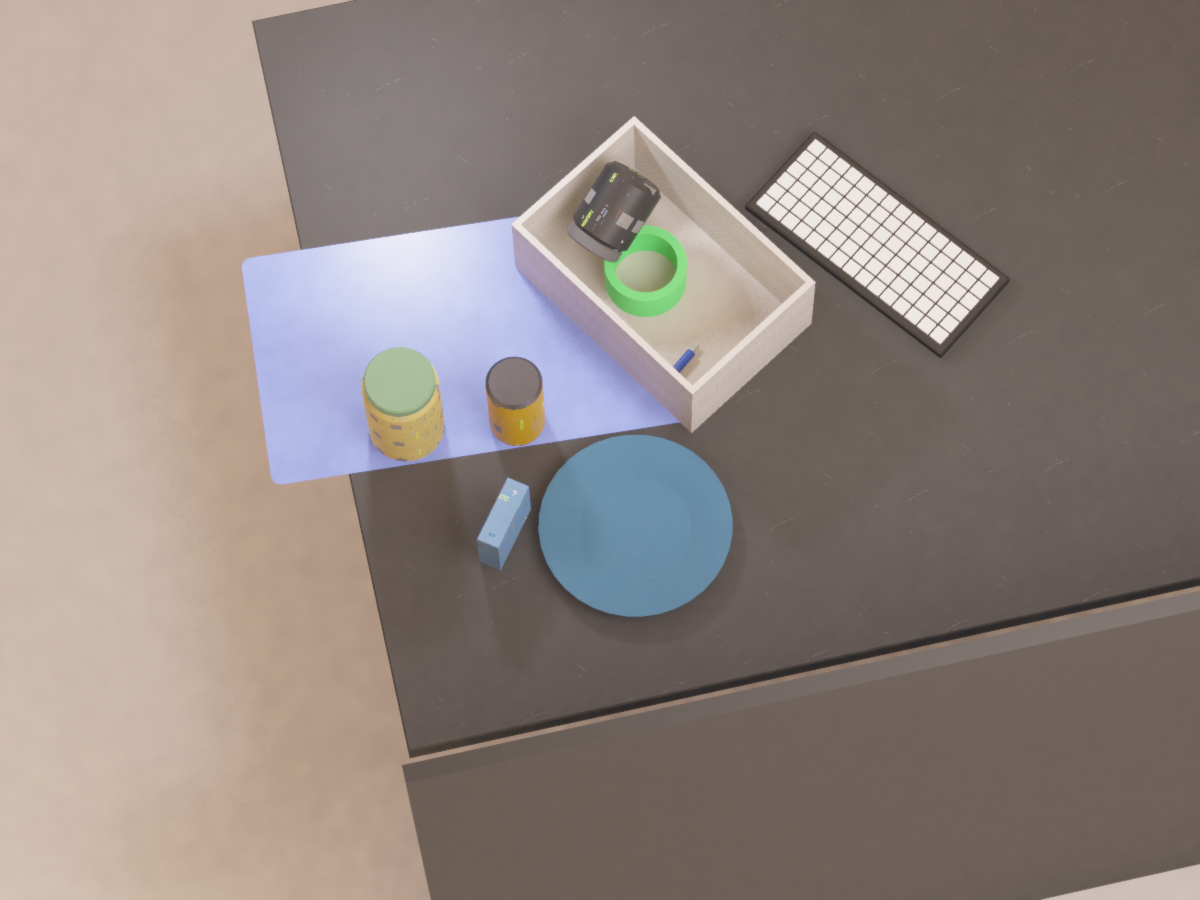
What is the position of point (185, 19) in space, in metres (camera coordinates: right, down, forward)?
(-0.611, -0.634, 5.567)

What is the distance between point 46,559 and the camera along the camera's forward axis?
5260 millimetres

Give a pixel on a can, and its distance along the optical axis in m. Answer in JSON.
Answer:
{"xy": [515, 401], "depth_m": 4.322}

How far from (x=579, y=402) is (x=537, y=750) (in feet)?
2.058

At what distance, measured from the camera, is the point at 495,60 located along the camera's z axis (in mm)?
4619

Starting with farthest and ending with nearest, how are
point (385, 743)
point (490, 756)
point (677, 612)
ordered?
point (385, 743) > point (677, 612) > point (490, 756)

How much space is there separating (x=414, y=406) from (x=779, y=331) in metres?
0.445

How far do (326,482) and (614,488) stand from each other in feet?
3.198

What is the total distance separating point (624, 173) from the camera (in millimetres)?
4390

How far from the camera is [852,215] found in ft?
14.822

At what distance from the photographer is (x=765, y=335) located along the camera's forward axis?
437.6cm

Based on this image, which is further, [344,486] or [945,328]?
[344,486]

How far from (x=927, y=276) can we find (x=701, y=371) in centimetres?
29.3

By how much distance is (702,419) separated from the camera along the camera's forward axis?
443.0cm

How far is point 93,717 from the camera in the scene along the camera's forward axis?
5.175 metres

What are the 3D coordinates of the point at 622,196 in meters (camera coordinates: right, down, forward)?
(0.026, -0.294, 4.387)

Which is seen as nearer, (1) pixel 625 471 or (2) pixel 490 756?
(2) pixel 490 756

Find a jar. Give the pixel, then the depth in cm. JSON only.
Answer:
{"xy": [613, 211], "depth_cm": 439.1}

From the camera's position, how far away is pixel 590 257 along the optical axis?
4517mm
